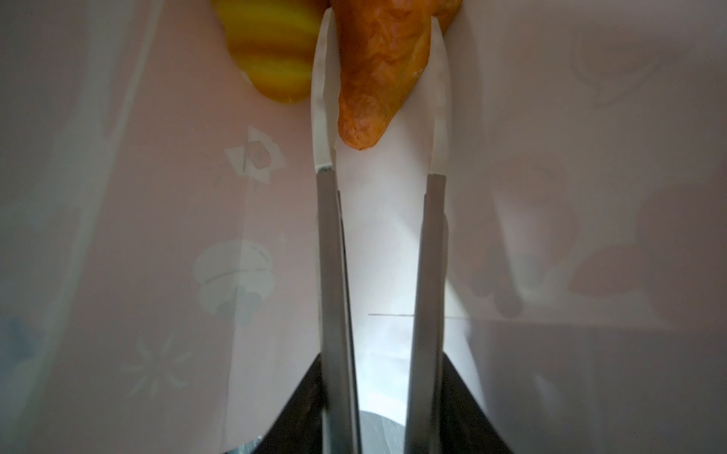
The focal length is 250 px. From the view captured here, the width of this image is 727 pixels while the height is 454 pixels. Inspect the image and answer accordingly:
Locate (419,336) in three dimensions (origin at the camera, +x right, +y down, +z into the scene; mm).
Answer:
(13, 36, 83)

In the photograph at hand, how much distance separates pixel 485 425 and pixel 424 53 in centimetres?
13.9

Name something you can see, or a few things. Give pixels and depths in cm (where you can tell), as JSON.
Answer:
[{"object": "yellow ribbed pastry", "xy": [271, 51]}, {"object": "orange croissant", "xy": [378, 78], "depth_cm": 13.2}]

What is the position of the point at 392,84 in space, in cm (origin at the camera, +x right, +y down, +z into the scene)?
(0.6, -6.7, 13.5)

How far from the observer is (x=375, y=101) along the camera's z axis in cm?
14.2

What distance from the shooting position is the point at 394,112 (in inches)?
6.05

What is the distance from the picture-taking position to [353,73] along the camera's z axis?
0.440ft

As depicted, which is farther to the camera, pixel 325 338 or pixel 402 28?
pixel 402 28

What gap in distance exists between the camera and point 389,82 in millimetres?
133

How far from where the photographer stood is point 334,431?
72 millimetres

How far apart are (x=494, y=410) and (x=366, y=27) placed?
18.2cm

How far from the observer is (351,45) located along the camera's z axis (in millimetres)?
127

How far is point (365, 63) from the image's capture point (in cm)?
12.8

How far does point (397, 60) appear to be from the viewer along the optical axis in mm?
125

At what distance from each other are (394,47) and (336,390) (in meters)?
0.133

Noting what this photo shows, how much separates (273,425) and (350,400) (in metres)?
0.022
